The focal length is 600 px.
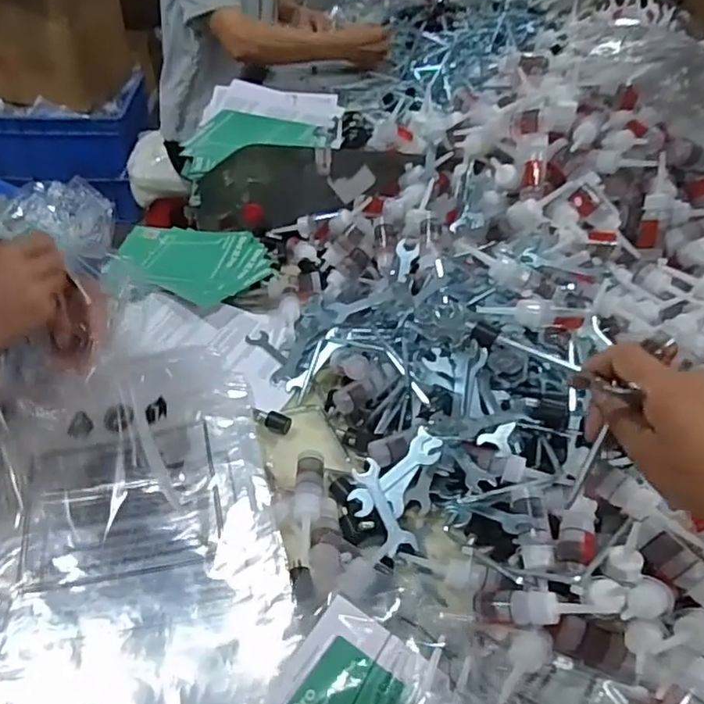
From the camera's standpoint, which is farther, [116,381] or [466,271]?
[466,271]

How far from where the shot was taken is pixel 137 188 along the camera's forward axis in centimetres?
167.0

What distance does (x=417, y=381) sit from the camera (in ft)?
1.961

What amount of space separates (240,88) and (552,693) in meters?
1.051

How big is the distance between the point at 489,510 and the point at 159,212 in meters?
1.482

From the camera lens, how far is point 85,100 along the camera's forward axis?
2198 millimetres

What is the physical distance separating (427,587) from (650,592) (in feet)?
0.527

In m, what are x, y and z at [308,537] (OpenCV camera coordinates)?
(-0.040, 0.164, 0.504)

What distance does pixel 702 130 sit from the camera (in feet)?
2.776

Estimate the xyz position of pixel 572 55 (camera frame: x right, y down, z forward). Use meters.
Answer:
(0.291, -0.398, 0.964)

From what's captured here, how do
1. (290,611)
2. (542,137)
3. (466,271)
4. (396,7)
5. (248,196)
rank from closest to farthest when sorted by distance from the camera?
1. (290,611)
2. (466,271)
3. (542,137)
4. (248,196)
5. (396,7)

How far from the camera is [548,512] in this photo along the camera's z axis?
51.2cm

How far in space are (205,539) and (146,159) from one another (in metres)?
1.387

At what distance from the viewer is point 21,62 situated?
7.005 ft

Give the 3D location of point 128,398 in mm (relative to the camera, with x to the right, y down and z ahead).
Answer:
(-241, 52, 610)

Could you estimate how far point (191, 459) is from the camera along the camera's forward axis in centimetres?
57.5

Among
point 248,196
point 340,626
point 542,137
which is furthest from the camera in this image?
point 248,196

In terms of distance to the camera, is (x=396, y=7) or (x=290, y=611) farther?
(x=396, y=7)

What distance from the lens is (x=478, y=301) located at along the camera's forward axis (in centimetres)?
65.4

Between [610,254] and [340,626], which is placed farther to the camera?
[610,254]

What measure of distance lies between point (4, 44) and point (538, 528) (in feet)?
8.039

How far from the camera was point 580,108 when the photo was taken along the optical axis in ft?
2.728

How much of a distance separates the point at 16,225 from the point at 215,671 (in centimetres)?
146.0
